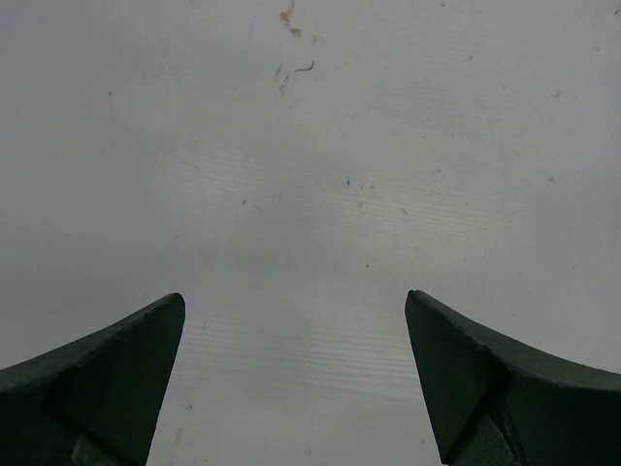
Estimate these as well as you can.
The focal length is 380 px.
How far back from the lens is the surface at (82, 192)? In millimetres, please.
268 mm
What depth does the camera see the surface at (325, 193) at? In millimetres, please.
279 mm
depth of the surface at (573, 197)
In millimetres, please.
291 mm
The surface at (573, 197) is how far from the surface at (82, 192)? In millimetres, please.
368 mm
How far off is the surface at (36, 339) from whoever took this picture? In millimetres, please.
265 mm
